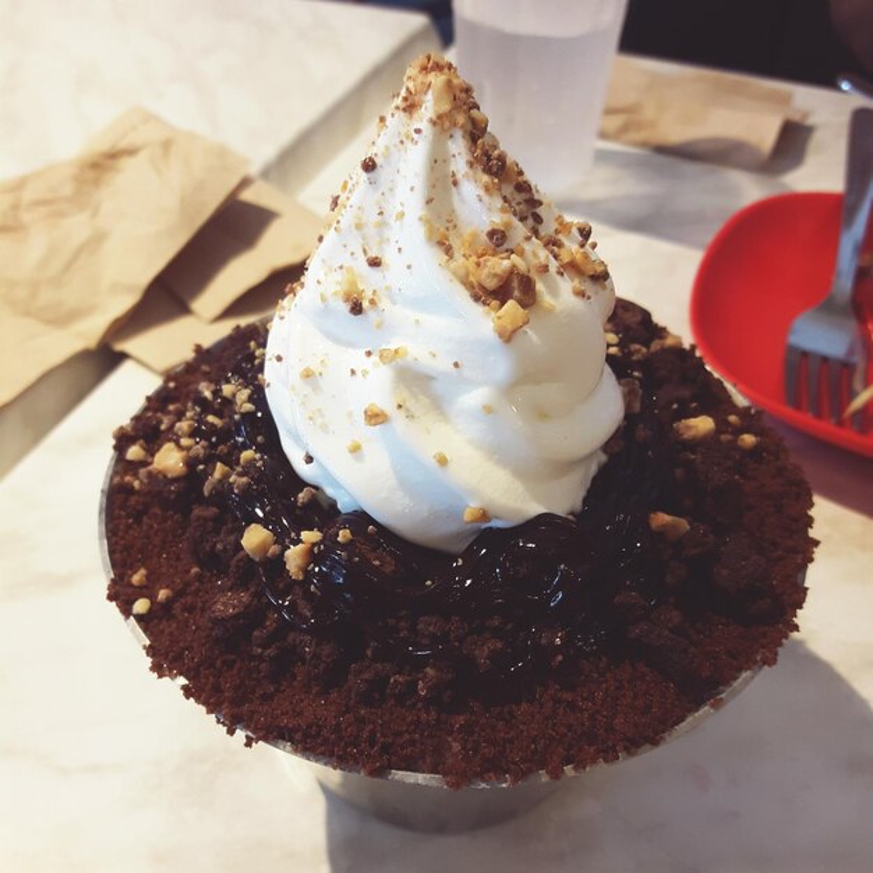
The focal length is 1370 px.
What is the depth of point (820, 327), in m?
0.424
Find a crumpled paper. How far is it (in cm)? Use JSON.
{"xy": [696, 113], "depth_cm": 53.1}
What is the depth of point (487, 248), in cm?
27.9
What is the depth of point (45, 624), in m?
0.364
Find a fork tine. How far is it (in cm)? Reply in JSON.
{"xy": [812, 382], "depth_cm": 40.9}
